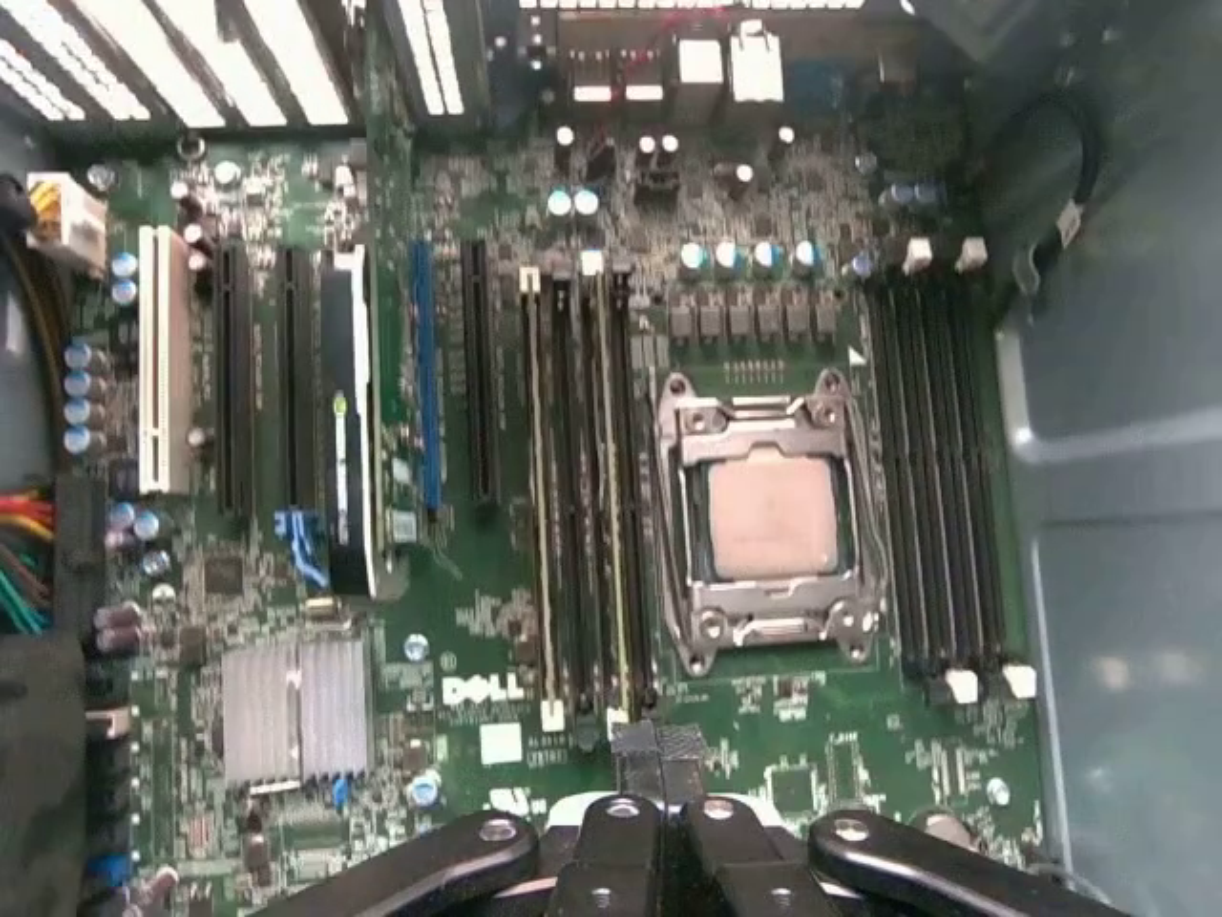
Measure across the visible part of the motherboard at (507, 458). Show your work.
True span ≈ 30.5 cm
Endpoints: (108, 485), (998, 425)
Apparent span = √((998 − 108)² + (485 − 425)²) = 892 px
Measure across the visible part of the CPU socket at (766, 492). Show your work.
True span ≈ 8.4 cm
Endpoints: (758, 397), (779, 642)
Apparent span = √((779 − 758)² + (642 − 397)²) = 246 px
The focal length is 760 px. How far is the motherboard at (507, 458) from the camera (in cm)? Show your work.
Distance = focal length × true span / apparent span = 760 × 30.5 / 892 = 26.0 cm
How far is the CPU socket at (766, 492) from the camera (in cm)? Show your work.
Distance = focal length × true span / apparent span = 760 × 8.4 / 246 = 26.0 cm
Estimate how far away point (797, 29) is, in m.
0.25
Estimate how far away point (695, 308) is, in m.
0.27
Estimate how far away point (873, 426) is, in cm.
27.1
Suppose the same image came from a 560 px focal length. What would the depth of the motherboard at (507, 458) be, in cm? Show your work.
Distance = focal length × true span / apparent span = 560 × 30.5 / 892 = 19.1 cm
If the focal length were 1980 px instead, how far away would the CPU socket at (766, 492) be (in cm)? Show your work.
Distance = focal length × true span / apparent span = 1980 × 8.4 / 246 = 67.6 cm
